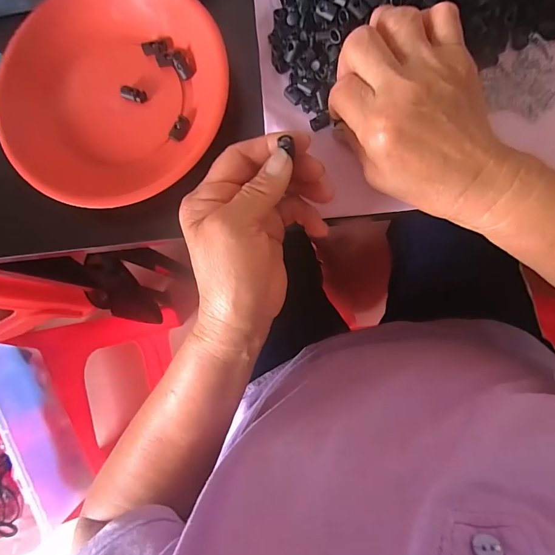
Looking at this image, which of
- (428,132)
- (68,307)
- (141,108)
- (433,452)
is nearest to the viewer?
(433,452)

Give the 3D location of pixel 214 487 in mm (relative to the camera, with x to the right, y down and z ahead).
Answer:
(-38, 127, 217)

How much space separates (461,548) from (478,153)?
0.699ft

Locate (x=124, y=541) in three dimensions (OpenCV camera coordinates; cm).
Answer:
(-10.0, 17.3, 23.4)

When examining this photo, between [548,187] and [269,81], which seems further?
[269,81]

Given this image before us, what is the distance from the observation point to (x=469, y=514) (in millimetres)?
173

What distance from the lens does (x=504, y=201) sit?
0.760 feet

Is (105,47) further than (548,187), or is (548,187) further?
(105,47)

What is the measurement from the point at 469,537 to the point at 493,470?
0.037 m

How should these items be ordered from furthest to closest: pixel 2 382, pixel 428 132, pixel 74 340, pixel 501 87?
1. pixel 74 340
2. pixel 2 382
3. pixel 501 87
4. pixel 428 132

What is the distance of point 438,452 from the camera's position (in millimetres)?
201

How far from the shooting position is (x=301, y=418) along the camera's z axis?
25.0 centimetres

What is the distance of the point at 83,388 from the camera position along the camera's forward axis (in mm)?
659

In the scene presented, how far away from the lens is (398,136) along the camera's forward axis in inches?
8.71

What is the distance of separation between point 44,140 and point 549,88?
404 millimetres

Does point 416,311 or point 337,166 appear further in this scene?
point 416,311

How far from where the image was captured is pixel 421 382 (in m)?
0.265

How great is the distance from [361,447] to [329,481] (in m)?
0.028

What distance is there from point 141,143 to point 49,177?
0.078 meters

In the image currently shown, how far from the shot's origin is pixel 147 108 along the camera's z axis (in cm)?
32.6

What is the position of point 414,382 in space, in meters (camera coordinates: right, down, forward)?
(0.101, 0.078, 0.267)

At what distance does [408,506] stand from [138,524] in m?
0.178

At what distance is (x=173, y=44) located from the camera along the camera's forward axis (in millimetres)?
331
